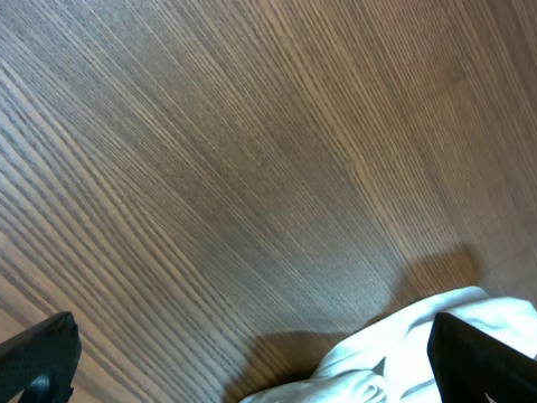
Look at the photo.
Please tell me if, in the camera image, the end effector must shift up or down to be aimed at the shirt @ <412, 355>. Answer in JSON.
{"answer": "down"}
